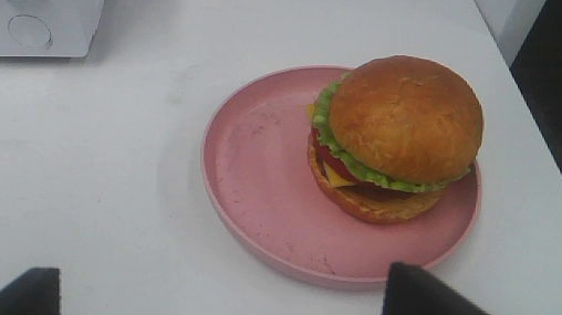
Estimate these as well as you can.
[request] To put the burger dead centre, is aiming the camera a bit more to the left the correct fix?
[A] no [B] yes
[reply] A
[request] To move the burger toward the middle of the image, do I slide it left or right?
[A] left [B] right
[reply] A
